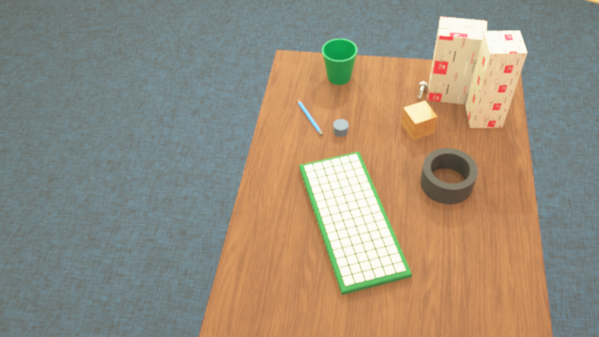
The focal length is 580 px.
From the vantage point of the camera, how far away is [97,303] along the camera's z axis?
193.7cm

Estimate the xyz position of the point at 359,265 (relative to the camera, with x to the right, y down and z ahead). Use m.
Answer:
(0.108, 0.174, 1.039)

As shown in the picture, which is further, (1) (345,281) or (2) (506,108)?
(2) (506,108)

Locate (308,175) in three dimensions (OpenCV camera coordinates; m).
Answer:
(0.018, 0.015, 1.170)

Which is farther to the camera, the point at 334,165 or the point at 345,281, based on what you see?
the point at 334,165

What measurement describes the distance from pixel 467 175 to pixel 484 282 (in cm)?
22.6

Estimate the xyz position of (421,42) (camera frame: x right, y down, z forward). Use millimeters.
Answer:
(569, -587, 2717)

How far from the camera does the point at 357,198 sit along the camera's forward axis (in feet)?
3.706

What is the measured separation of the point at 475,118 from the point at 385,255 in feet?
1.271

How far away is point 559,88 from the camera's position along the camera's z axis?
8.149ft

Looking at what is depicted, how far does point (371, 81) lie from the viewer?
1.362 metres

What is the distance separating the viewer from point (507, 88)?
45.83 inches

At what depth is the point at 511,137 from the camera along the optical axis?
123.4cm

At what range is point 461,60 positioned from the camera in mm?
1210

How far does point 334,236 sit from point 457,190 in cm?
24.9

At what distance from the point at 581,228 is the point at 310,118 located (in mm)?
1270

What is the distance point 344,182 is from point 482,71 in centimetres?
35.1

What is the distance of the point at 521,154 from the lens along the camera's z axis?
1202 millimetres

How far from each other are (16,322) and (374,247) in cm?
141.4

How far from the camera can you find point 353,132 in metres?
1.262
